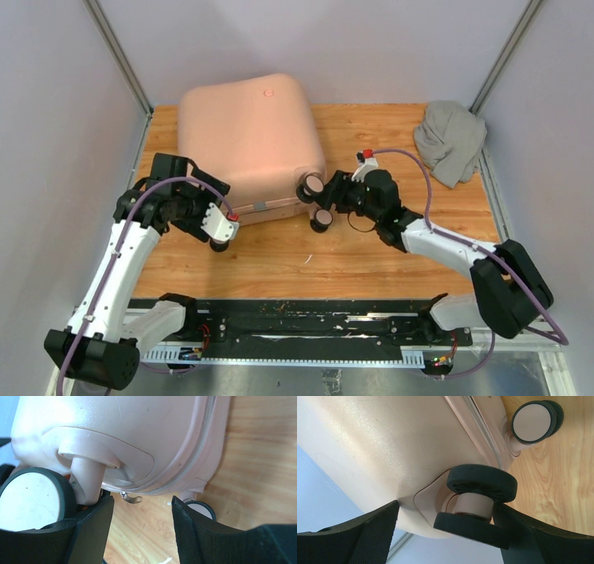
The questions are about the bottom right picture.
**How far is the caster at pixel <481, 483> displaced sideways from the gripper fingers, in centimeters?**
right 2.1

